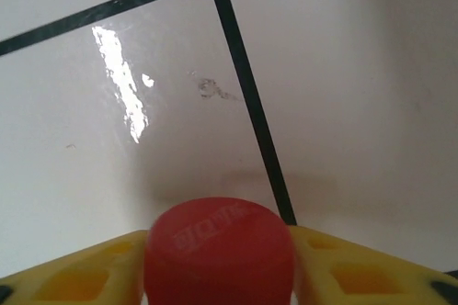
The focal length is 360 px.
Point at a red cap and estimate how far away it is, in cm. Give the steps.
Position in the image: (221, 256)
Opposite edges: (144, 263), (293, 263)
Size in the image = 293 - 144 = 149 px
Physical size: about 3.1 cm
Distance = focal length * physical size / size in the image = 360 * 3.1 / 149 = 7.5 cm
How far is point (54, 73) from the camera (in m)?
0.10
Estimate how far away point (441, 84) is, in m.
0.09
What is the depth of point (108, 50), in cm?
9.8
